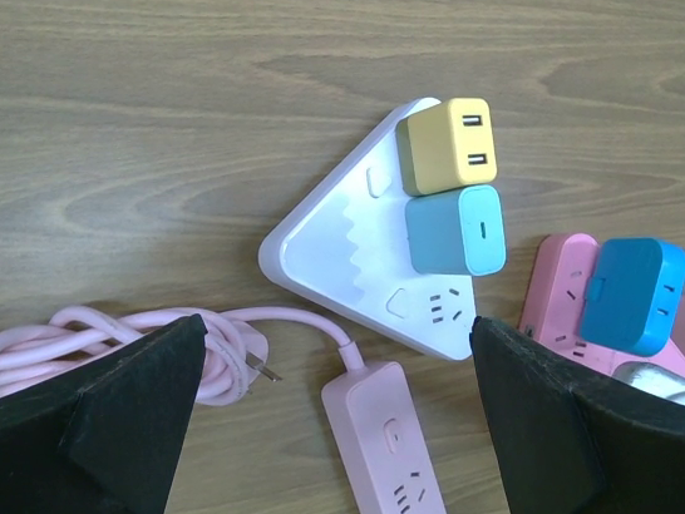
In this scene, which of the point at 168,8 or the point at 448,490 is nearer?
the point at 168,8

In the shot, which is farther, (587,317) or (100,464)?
(587,317)

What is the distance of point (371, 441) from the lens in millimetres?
260

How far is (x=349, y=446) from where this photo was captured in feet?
0.872

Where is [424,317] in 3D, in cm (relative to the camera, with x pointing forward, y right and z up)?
(26.7, 4.5, -3.3)

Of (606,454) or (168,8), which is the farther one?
(168,8)

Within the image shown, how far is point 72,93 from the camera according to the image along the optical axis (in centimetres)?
25.0

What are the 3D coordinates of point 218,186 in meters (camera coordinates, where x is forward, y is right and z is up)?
(0.271, -0.067, 0.038)

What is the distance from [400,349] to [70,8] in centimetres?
25.5

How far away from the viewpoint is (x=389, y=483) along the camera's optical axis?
0.264 m

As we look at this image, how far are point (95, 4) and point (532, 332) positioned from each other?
1.015ft

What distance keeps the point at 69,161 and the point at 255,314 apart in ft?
0.396

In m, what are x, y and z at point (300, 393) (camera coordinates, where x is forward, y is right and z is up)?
(0.286, -0.025, -0.080)

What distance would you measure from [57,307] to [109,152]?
3.28 inches

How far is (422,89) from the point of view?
304 millimetres

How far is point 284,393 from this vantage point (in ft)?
0.929

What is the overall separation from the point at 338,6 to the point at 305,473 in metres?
0.274

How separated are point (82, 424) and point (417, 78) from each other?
0.896 ft

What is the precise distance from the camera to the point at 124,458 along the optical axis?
0.102 m

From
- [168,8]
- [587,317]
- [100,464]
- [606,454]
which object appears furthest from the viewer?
[587,317]

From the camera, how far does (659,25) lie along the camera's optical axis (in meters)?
0.358

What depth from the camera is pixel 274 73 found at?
0.278 meters

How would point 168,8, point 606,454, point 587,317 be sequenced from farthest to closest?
1. point 587,317
2. point 168,8
3. point 606,454
